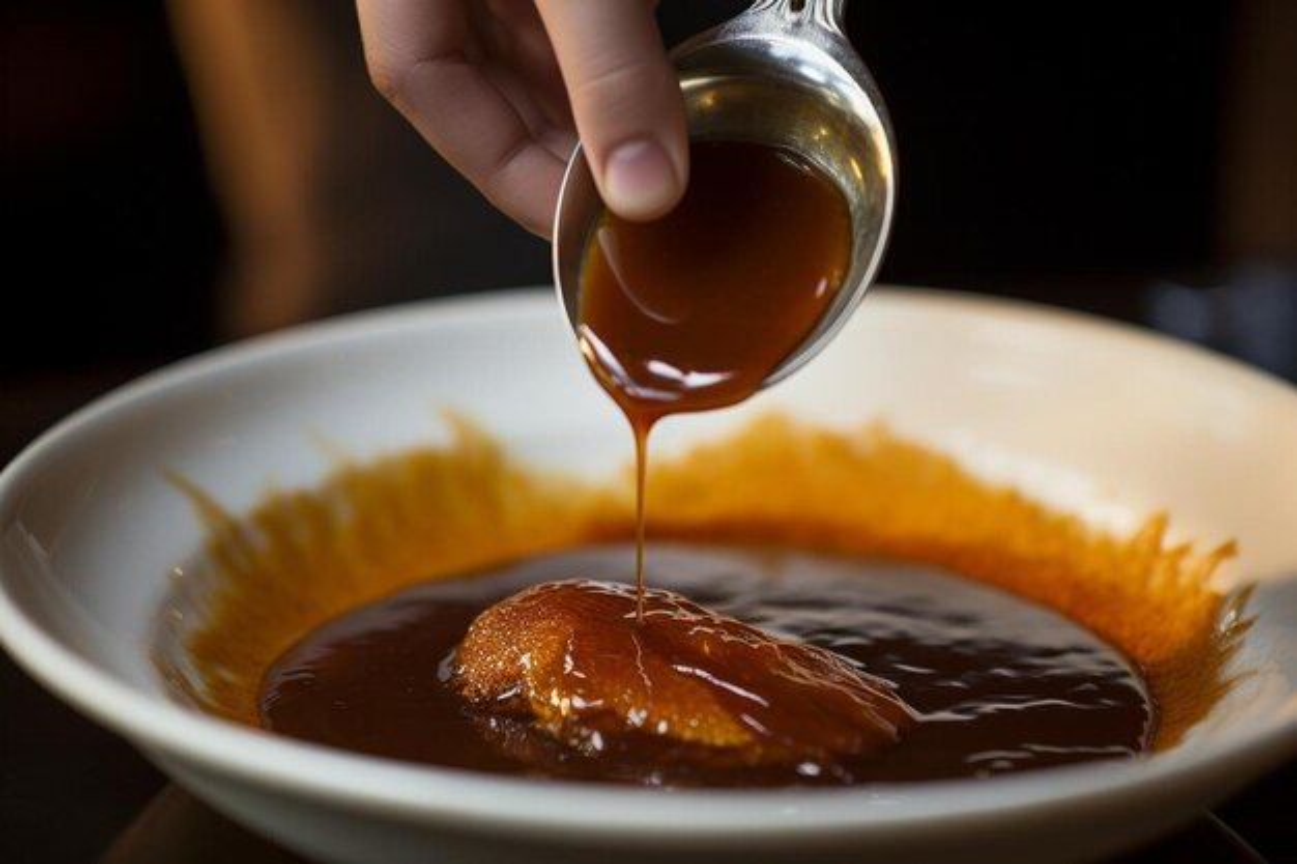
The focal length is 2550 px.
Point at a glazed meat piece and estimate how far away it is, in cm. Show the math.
Position in the image: (668, 680)
Edges: (460, 643), (912, 722)
Size in the image = √((912 - 460)² + (722 - 643)²) = 459 px
Physical size ≈ 7.2 cm
Depth = focal length × physical size / size in the image = 2550 × 7.2 / 459 = 40.0 cm
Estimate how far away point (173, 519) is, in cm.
45.3
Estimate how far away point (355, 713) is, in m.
0.40
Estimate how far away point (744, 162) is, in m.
0.44
